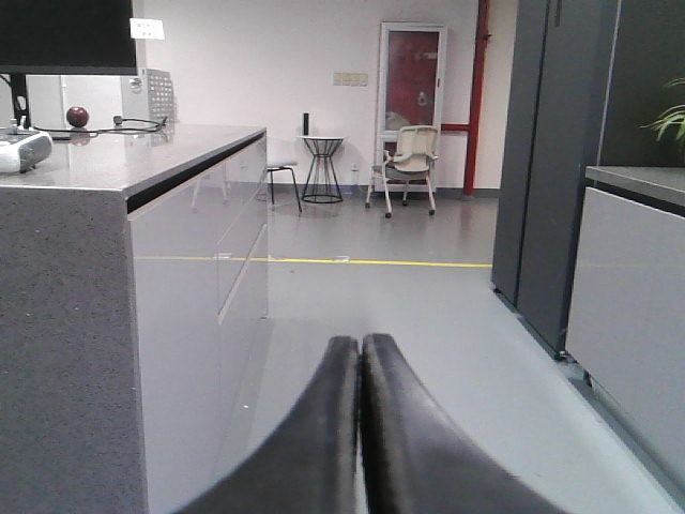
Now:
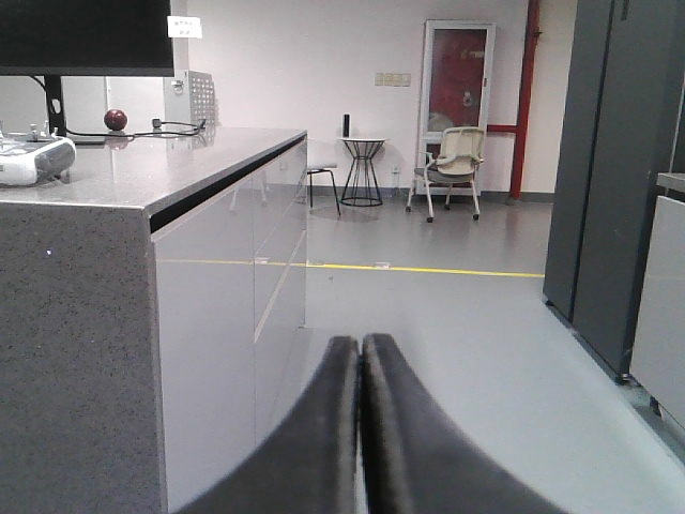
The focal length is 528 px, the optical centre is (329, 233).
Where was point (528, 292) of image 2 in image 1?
[478, 281]
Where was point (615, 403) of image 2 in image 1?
[554, 378]
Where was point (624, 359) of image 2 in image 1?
[560, 338]
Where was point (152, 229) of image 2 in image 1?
[128, 210]
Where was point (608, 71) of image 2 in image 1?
[545, 73]
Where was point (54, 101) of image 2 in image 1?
[19, 98]
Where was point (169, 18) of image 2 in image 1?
[132, 20]
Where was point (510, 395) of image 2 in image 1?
[458, 373]
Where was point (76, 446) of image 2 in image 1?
[61, 405]
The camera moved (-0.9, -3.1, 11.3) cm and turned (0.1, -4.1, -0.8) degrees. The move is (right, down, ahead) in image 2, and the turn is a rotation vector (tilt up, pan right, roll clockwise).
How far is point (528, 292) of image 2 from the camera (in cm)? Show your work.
Match in image 1: (478, 281)
Lens distortion: small
Without the rotation = (478, 281) rotated by (-0.1, 4.1, 0.8) degrees = (519, 285)
Disparity in x = 519 − 528 = -9 px, too small to triangulate
Depth by eye ≈ 319.5 cm
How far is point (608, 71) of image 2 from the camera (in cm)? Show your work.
Match in image 1: (545, 73)
Lens distortion: small
Without the rotation = (545, 73) rotated by (-0.1, 4.1, 0.8) degrees = (593, 72)
Disparity in x = 593 − 608 = -15 px
Pixels from centre = 593 − 329 = 264 px
Depth = (focal length × move right − pixels from centre × move ahead) ÷ disparity = (528 × (-0.9) − 264 × 11.3) ÷ (-15) = (-475.2 − 2983.2) ÷ (-15) = -3458.4 ÷ (-15) = 230.6 cm
